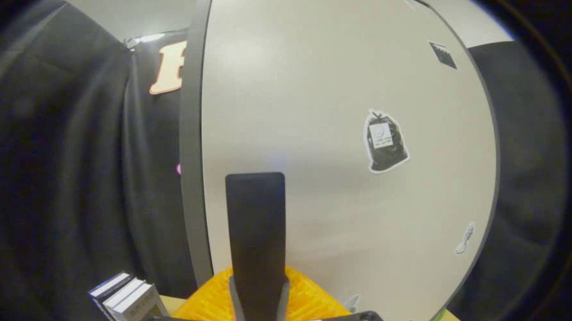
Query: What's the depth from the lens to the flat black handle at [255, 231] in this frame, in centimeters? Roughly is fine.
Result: 10cm.
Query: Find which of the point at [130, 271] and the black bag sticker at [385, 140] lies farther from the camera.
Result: It's the point at [130, 271].
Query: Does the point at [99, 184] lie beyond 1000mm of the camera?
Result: no
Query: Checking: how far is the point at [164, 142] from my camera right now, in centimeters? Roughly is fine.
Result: The depth is 67cm.
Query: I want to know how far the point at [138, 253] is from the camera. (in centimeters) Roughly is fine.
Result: It's about 59cm away.
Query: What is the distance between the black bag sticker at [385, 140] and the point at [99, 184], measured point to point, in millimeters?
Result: Estimated: 820mm.
